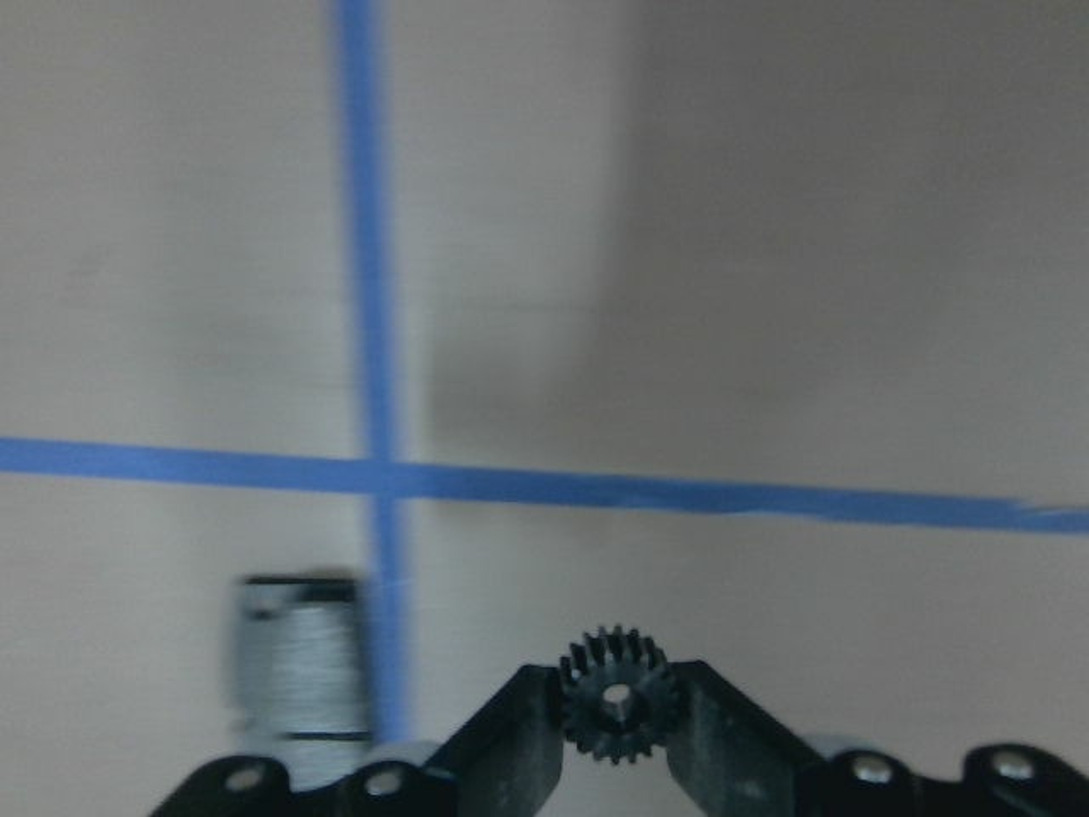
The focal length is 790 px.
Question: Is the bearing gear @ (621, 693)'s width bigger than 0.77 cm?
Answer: yep

